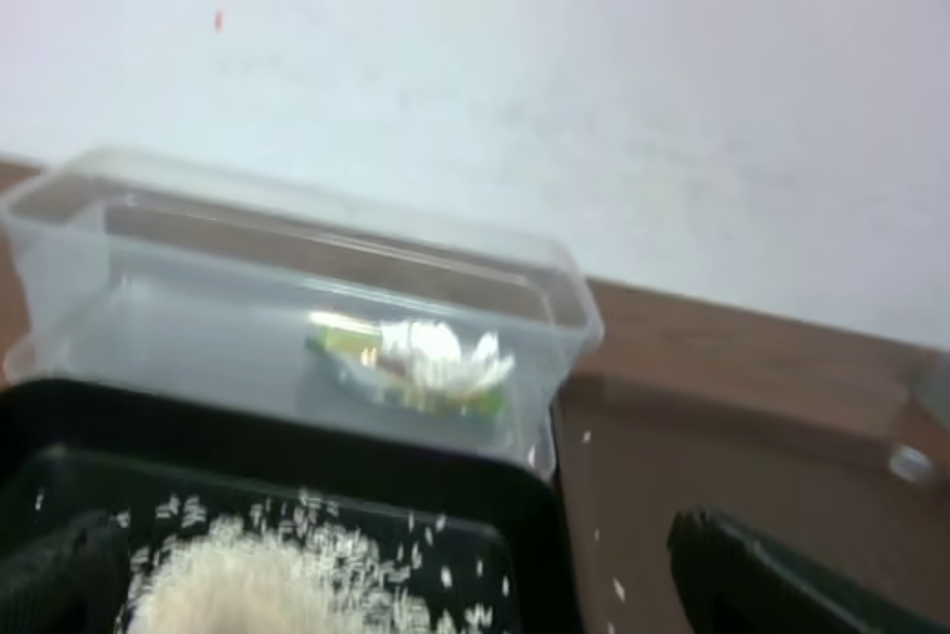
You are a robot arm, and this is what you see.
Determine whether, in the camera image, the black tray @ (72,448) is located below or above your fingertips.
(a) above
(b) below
(a) above
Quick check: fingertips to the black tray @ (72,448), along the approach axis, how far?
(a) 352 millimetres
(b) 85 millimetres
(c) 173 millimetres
(c) 173 millimetres
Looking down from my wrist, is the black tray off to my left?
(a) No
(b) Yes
(b) Yes
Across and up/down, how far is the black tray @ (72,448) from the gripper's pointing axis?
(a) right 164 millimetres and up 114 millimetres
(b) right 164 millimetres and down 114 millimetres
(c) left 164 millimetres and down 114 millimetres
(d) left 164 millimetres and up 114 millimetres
(c) left 164 millimetres and down 114 millimetres
